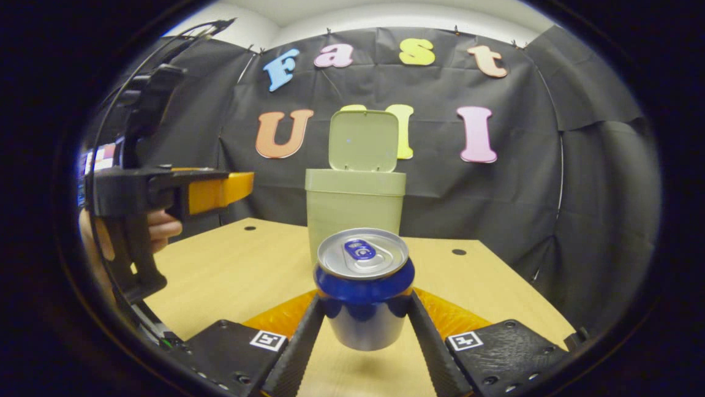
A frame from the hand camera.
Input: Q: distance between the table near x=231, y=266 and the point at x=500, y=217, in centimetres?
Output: 104.4
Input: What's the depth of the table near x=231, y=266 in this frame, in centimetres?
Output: 45.5
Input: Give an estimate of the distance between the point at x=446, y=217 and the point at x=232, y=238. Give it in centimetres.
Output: 90.6
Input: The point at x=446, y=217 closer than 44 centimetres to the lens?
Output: no
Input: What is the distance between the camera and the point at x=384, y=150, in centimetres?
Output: 52.3
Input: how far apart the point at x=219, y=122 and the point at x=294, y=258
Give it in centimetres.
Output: 103.7
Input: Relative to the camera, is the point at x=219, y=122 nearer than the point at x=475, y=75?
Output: no
